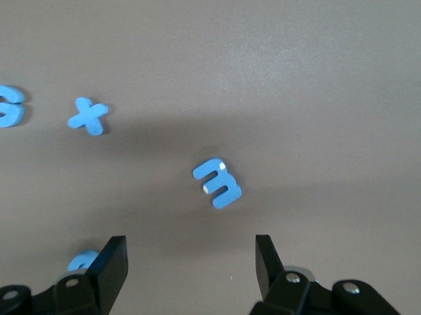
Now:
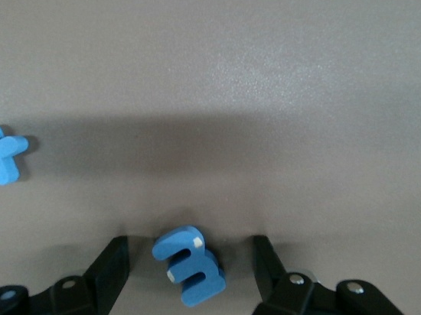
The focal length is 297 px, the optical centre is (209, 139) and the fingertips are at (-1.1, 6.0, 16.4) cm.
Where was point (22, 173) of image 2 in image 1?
[105, 129]
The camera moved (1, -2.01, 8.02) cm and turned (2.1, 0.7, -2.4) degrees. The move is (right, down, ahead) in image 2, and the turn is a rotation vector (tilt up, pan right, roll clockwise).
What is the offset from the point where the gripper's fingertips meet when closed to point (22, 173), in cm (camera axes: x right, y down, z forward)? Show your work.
Same point in image 1: (105, 129)
Lens distortion: small
With the camera's turn undone = (105, 129) rotated by (-2.1, -0.7, 2.4) degrees = (101, 135)
Disparity in x = 101 - 22 = 79 px
Pixels from centre = 101 - 209 = -108 px
Depth = (focal length * move right - pixels from centre * move ahead) / disparity = (297 * 1 - (-108) * 8.02) / 79 = (297 - (-866.16)) / 79 = 1163.16 / 79 = 14.7 cm
Right of the camera = (x - centre x) * depth / focal length = (22 - 209) * 14.7 / 297 = -9.3 cm
Down from the camera = (y - centre y) * depth / focal length = (173 - 139) * 14.7 / 297 = 1.7 cm
Offset = (right, down, depth) - fingertips = (-9.3, 1.7, 14.7) - (-1.1, 6.0, 16.4) = (-8.2, -4.3, -1.7) cm
Is that point where the fingertips would close? no
